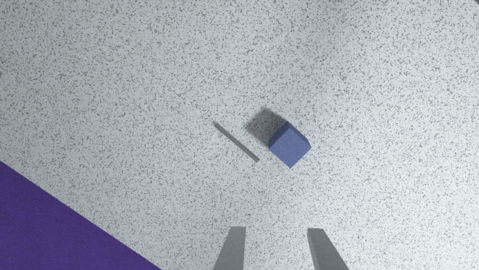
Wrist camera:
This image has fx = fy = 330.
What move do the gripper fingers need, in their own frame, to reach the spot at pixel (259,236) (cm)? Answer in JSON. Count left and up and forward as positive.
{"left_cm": 0.6, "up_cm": -20.6, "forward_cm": 32.4}
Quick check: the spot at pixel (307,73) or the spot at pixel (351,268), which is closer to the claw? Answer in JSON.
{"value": "spot at pixel (307,73)"}
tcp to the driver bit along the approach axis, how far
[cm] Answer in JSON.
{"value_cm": 31.7}
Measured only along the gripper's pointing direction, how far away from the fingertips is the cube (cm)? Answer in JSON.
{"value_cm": 28.2}
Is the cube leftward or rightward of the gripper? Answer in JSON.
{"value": "right"}
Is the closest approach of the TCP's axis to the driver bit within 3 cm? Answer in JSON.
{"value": false}
